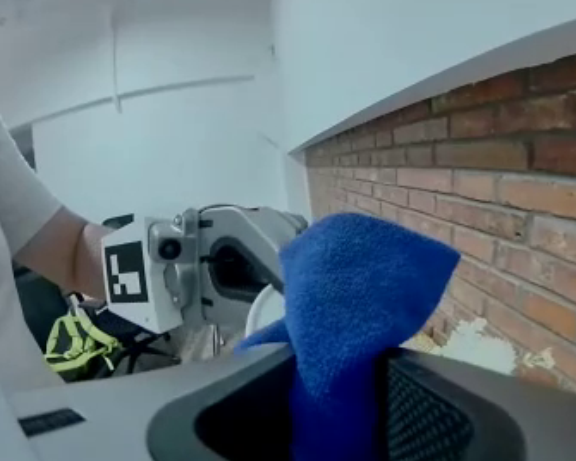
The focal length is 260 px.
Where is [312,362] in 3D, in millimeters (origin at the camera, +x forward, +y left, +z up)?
(87, -7, -47)

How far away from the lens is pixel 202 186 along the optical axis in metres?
2.285

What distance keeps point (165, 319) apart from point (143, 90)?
2587 millimetres

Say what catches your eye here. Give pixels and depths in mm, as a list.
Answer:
- cloth [348, 301]: 94 mm

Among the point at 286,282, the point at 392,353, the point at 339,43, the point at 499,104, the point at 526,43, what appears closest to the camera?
the point at 392,353

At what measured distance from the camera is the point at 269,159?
2274 millimetres

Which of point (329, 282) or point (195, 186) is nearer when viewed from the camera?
point (329, 282)

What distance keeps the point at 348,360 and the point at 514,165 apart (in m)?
0.412

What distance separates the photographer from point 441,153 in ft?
1.566

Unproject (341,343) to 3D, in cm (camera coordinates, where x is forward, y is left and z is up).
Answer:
(8.8, -1.8, -4.1)

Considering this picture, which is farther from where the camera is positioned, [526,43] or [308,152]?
[308,152]

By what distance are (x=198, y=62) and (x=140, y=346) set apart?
240.9cm

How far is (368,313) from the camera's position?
9.1cm

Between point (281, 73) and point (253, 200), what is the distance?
3.535ft

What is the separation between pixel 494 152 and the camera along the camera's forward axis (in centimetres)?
33.3

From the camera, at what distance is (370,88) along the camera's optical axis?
0.454m

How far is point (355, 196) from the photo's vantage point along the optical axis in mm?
1084

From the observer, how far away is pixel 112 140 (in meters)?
2.151
